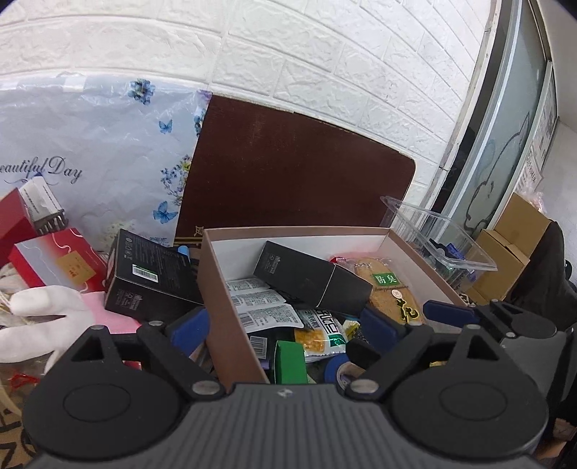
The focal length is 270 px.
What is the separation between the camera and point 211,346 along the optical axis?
0.852 feet

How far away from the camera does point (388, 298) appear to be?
1.039ft

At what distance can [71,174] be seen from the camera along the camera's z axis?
262 mm

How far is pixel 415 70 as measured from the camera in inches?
17.85

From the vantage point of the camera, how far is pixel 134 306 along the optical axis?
0.747 ft

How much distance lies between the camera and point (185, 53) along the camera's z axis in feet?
0.89

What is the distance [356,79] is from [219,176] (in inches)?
12.14

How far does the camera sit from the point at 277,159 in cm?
40.1

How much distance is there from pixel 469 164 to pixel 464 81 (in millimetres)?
315

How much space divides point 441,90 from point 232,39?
1.792ft

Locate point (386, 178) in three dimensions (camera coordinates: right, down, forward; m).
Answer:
(0.217, -0.142, 0.533)

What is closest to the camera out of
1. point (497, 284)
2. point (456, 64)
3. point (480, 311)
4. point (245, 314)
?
point (480, 311)

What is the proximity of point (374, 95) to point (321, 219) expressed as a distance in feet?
0.91

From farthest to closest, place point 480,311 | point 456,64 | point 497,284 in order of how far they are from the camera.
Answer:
point 497,284, point 456,64, point 480,311

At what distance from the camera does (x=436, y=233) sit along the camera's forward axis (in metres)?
0.68

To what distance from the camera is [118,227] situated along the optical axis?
0.34 meters

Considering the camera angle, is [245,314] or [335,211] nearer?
[245,314]

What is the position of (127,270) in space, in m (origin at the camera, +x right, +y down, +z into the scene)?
(-0.150, 0.025, 0.225)

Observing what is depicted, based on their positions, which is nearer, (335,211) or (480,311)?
(480,311)

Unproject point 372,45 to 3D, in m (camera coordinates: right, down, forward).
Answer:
(0.164, -0.371, 0.378)

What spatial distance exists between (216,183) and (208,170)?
23 millimetres

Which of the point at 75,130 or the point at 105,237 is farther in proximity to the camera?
the point at 105,237

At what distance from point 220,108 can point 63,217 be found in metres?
0.25
